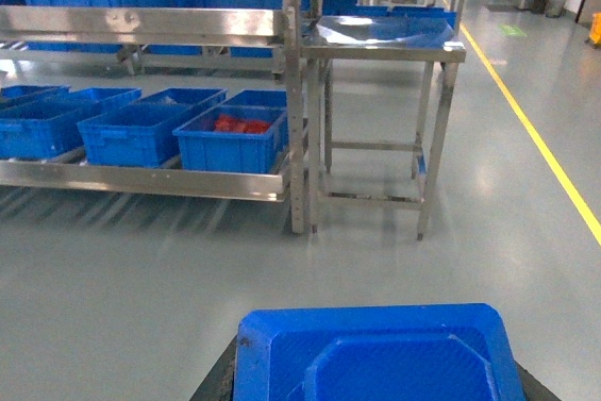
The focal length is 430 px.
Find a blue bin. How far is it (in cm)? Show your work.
Position in the image: (207, 151)
Edges: (175, 135), (283, 142)
Size in the image = sqrt((283 - 175)^2 + (142 - 135)^2) = 108 px
Actual size ≈ 40.1 cm
Depth = focal length * actual size / size in the image = 430 * 40.1 / 108 = 159.7 cm
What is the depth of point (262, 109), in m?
1.902
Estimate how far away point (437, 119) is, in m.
1.545
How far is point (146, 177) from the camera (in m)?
1.642
